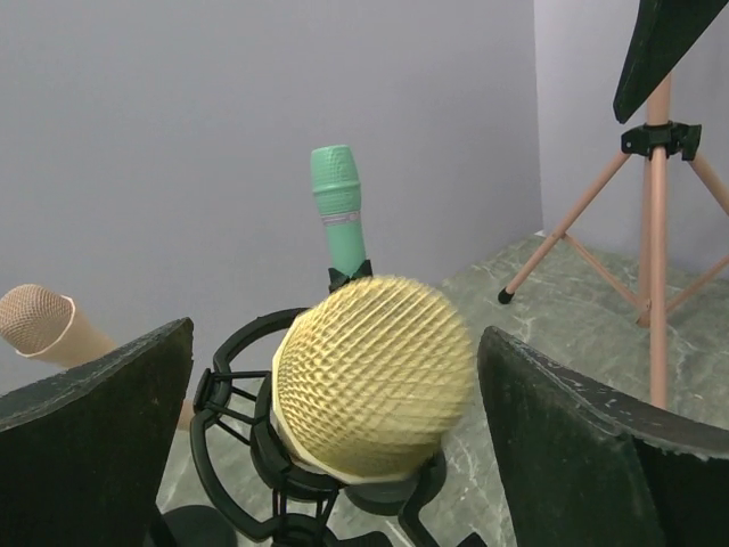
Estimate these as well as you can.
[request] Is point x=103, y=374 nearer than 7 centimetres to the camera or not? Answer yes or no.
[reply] no
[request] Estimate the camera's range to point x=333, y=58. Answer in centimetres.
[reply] 65.8 centimetres
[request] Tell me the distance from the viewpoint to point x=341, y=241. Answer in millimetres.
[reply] 454 millimetres
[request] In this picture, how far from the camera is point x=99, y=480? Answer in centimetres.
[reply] 9.4 centimetres
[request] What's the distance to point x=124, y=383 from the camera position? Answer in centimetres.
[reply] 10.4 centimetres
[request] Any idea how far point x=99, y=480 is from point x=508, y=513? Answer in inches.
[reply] 17.0 inches
